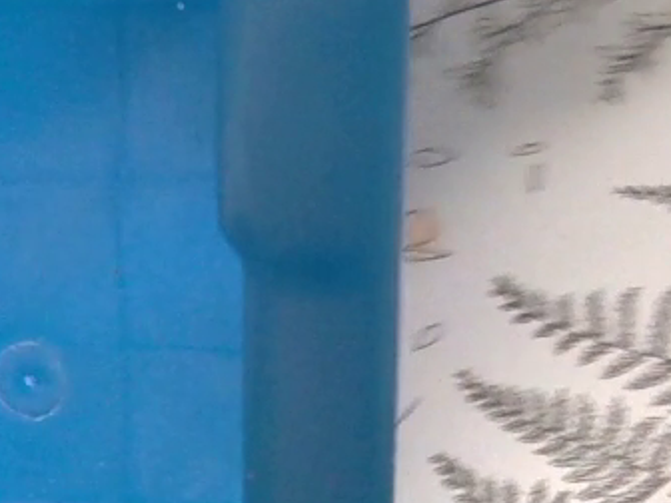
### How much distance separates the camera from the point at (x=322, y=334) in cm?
5 cm

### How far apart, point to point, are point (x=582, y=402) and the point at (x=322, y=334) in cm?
12 cm

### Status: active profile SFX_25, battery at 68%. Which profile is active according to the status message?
The active profile is SFX_25.

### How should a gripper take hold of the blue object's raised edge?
Gently, by the rim

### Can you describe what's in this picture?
A close-up of a smooth blue object with a thick raised edge, next to a pale surface printed with dark fern-like leaves.

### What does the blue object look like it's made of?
Probably plastic

